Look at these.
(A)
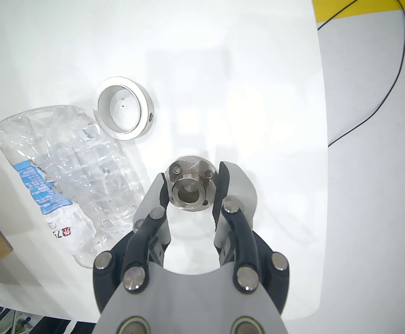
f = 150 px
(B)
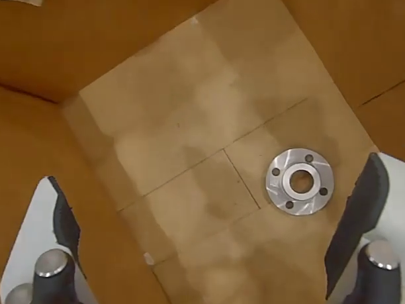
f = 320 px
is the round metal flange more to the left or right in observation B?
Right

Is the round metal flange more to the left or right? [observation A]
Left

